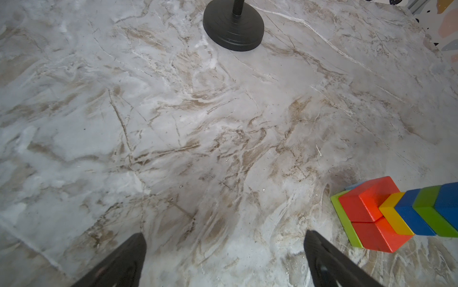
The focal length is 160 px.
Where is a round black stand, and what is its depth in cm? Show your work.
Pixel: (232, 28)
Opposite edges: (203, 25), (263, 25)
Apparent size = 263 - 203 = 60 px
True size ≈ 11.3 cm
Distance = focal length · true size / apparent size = 160 · 11.3 / 60 = 30.1 cm
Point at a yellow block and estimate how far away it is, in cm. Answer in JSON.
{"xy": [401, 228], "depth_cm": 16.7}
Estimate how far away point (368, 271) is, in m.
0.200
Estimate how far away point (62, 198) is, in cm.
16.6
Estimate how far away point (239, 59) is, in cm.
28.0
